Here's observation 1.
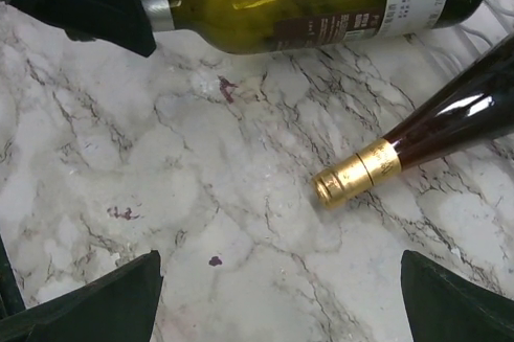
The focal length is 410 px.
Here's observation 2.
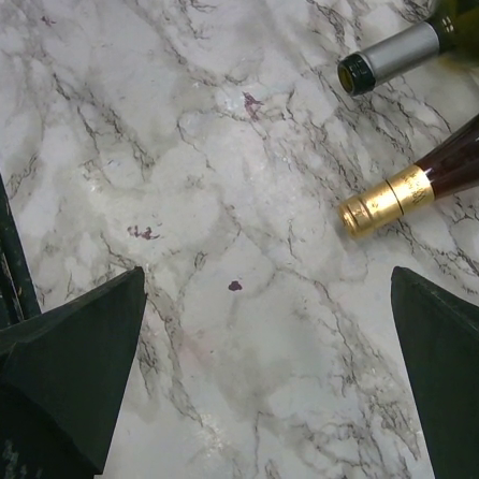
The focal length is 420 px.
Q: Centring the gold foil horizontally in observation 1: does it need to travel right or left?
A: Left
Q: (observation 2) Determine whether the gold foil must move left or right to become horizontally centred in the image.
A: Left
